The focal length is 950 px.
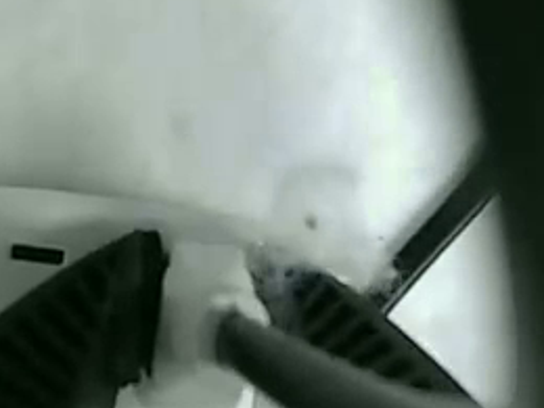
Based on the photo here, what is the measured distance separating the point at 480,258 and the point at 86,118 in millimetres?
62

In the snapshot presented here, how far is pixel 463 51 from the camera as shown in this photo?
5.63 inches

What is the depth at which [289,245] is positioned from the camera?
141mm

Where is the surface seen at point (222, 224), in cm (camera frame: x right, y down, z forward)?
(-0.7, 0.3, 13.9)

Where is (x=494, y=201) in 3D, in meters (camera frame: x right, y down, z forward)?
(0.034, 0.000, 0.146)

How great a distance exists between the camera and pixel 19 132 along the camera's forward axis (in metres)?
0.133

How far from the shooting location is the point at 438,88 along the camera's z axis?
0.142 metres

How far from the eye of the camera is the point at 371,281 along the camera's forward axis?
14.3cm

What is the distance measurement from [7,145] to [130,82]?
20 mm

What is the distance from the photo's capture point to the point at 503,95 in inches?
5.70

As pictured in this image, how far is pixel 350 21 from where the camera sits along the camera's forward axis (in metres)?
0.139

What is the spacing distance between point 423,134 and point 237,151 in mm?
28

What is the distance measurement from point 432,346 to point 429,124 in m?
0.033

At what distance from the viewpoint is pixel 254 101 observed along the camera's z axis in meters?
0.138

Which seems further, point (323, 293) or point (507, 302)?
point (507, 302)

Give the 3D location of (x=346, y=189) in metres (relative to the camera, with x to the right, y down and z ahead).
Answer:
(0.011, -0.002, 0.141)

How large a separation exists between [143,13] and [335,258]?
0.149ft

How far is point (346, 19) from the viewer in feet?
0.457
